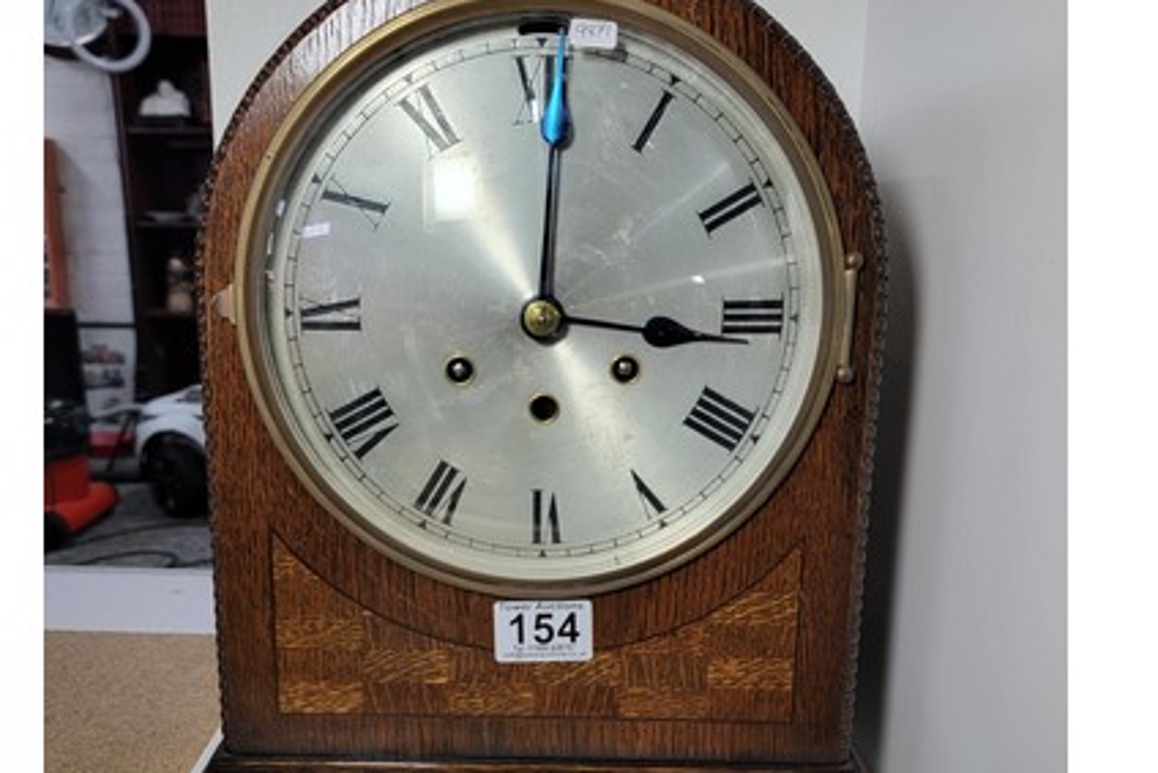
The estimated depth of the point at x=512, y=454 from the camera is 55.4 centimeters.
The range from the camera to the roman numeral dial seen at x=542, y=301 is 53.8 centimeters.
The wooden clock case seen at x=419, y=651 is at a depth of 56.4 centimeters.
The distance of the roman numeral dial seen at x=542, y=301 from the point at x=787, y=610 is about 16.1 centimeters.
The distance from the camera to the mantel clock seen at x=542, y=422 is 55.3 centimeters.
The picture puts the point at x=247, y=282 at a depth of 53.6 centimeters.
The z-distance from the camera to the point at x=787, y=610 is 55.9 centimeters.
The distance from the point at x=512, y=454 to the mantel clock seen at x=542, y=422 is 1.8 centimeters.
